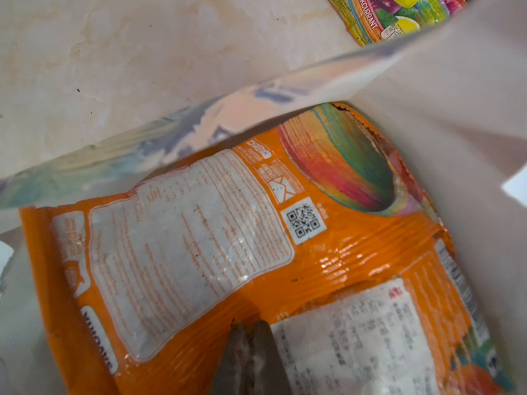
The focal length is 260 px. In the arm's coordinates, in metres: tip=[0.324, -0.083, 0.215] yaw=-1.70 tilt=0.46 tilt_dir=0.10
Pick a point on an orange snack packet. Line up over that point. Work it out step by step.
Orange snack packet: at (294, 231)
Going straight down, the gripper lands at: (265, 235)
Offset right in the picture: about 0.017 m
Offset up in the picture: about 0.038 m
Picture right, in the arm's axes = (cos(yaw), sin(yaw)) = (cos(-1.70), sin(-1.70)) = (-0.129, -0.992)
Picture up, in the arm's axes = (-sin(yaw), cos(yaw)) = (0.992, -0.129)
Move = offset right * picture right + offset up * picture up = 0.017 * (-0.129, -0.992) + 0.038 * (0.992, -0.129) = (0.036, -0.022) m
Goal = tip + move = (0.324, -0.083) + (0.036, -0.022) = (0.360, -0.105) m
Length of the move = sqrt(0.036^2 + (-0.022)^2) = 0.042 m
Lined up already (within 0.02 m)? 0.042 >= 0.02, so no
